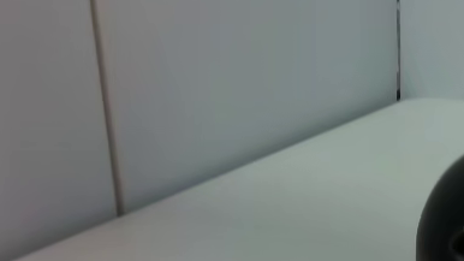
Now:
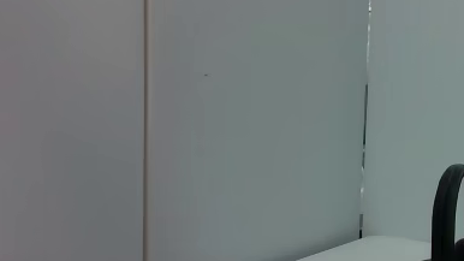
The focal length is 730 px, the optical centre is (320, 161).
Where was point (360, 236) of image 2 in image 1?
[397, 99]
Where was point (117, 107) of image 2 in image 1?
out of view
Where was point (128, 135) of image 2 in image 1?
out of view
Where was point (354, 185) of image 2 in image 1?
[385, 36]
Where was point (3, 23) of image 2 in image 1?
out of view
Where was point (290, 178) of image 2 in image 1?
[303, 30]
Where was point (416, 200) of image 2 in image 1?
out of view
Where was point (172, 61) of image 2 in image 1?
out of view
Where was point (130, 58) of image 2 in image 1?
out of view
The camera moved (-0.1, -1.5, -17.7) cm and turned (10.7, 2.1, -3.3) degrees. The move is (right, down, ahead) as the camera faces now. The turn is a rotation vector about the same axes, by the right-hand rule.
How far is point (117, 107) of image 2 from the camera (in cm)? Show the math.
In image 1: out of view, so can't triangulate
Depth ~ 60.6 cm
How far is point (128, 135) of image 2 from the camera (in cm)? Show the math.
In image 1: out of view, so can't triangulate
Depth ~ 61.8 cm
